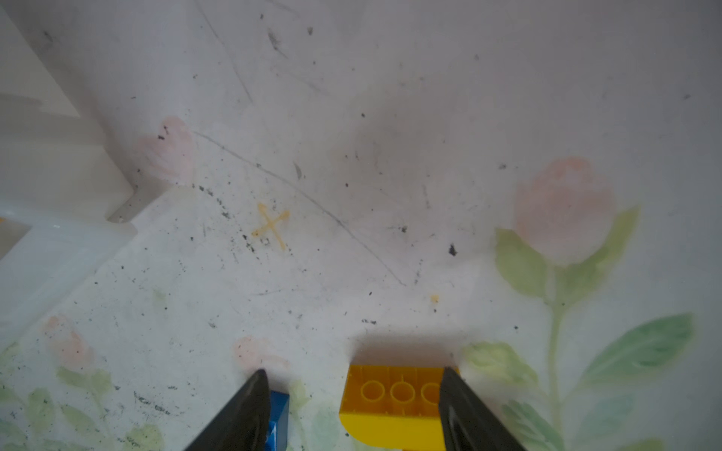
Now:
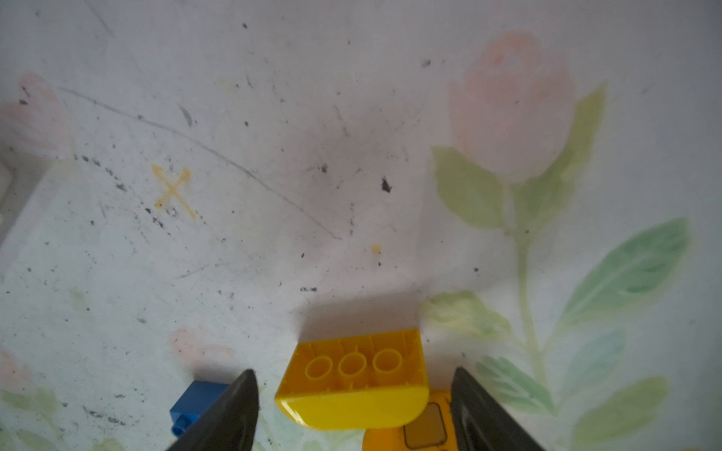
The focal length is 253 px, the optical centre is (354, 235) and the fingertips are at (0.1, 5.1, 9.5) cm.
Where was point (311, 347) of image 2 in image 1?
[362, 371]
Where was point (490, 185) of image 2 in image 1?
[538, 264]
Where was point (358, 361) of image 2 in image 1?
[407, 390]
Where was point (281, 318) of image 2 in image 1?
[339, 341]
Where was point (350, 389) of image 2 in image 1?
[403, 415]
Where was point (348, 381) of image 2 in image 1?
[399, 407]
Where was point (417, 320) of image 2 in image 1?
[459, 361]
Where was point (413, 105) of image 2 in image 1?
[486, 195]
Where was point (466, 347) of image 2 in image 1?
[496, 390]
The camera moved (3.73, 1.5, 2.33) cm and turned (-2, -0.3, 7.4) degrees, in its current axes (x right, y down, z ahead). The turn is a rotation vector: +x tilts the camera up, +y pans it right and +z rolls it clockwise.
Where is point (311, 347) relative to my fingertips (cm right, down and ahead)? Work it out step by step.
In image 1: (362, 371)
Lens distortion: small
Corrected for the turn = (362, 371) rotated by (2, 0.3, -7.4) degrees = (380, 358)
Shift in x = 380 - 311 = 69 px
Pixels from centre = 380 - 354 = 26 px
Depth = (focal length * move right - pixels from centre * move ahead) / shift = (253 * 3.73 - 26 * 2.33) / 69 = (943.69 - 60.58) / 69 = 883.11 / 69 = 12.8 cm
Right of the camera ≈ -2.2 cm
Down from the camera ≈ 5.3 cm
From the fingertips = (right, down, depth) - fingertips = (-2.2, 5.3, 12.8) - (0.1, 5.1, 9.5) = (-2.3, 0.2, 3.3) cm
Would the fingertips close on that exact spot? no
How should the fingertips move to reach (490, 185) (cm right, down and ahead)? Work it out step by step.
In image 1: (538, 264)
Lens distortion: small
Corrected for the turn = (538, 264) rotated by (2, 0.3, -7.4) degrees = (541, 231)
Shift in x = 541 - 490 = 51 px
Pixels from centre = 541 - 354 = 187 px
Depth = (focal length * move right - pixels from centre * move ahead) / shift = (253 * 3.73 - 187 * 2.33) / 51 = (943.69 - 435.71) / 51 = 507.98 / 51 = 10.0 cm
Right of the camera ≈ 5.4 cm
Down from the camera ≈ -1.8 cm
From the fingertips = (right, down, depth) - fingertips = (5.4, -1.8, 10.0) - (0.1, 5.1, 9.5) = (5.3, -6.9, 0.5) cm
Would the fingertips close on that exact spot? no
